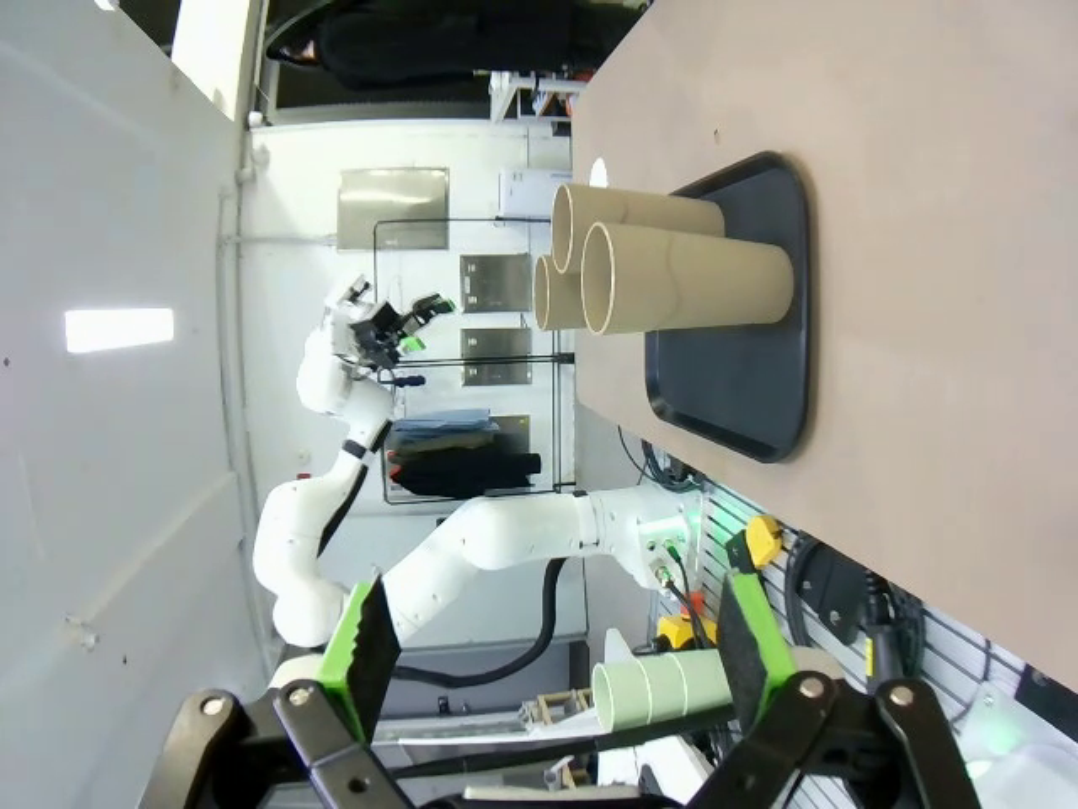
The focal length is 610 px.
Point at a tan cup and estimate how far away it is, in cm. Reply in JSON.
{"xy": [649, 278], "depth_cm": 42.3}
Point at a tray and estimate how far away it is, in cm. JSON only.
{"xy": [728, 383], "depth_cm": 57.6}
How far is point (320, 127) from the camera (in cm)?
390.6
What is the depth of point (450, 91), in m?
4.071
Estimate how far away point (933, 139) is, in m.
0.289
